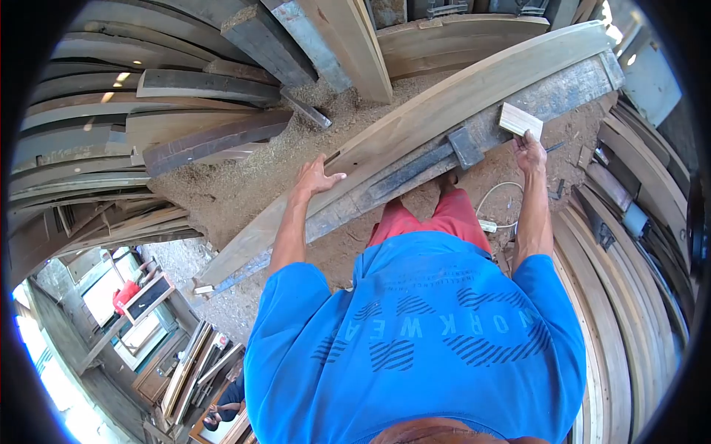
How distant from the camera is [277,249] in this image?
46.3 centimetres

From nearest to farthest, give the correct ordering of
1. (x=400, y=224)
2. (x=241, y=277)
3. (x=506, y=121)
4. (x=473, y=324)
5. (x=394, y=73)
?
(x=473, y=324), (x=506, y=121), (x=400, y=224), (x=394, y=73), (x=241, y=277)

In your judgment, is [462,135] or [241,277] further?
[241,277]

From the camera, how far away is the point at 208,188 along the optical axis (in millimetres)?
1127

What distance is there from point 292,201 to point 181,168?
92.2 centimetres

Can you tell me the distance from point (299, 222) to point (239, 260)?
0.565 m

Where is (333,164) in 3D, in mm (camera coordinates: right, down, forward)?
(-56, -155, 563)

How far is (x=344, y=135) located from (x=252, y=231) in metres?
0.607

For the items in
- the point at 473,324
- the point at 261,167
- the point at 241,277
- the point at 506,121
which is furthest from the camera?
the point at 261,167

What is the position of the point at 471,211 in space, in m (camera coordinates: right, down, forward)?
(0.368, -0.045, 0.662)

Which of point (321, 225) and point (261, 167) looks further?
point (261, 167)

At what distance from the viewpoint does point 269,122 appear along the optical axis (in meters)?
0.953

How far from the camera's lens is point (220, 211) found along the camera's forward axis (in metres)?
1.268

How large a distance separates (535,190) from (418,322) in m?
0.403

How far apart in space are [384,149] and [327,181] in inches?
6.60

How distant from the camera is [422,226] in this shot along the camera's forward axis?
2.095ft

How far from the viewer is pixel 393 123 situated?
1.592 ft

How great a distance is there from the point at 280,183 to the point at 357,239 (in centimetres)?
62.5

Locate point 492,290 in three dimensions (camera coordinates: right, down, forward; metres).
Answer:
(0.203, 0.096, 0.284)

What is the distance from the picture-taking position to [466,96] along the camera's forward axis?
1.419 feet

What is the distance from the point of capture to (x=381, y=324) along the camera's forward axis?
26.0cm

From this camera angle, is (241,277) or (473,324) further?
(241,277)

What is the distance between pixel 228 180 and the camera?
113.7 cm
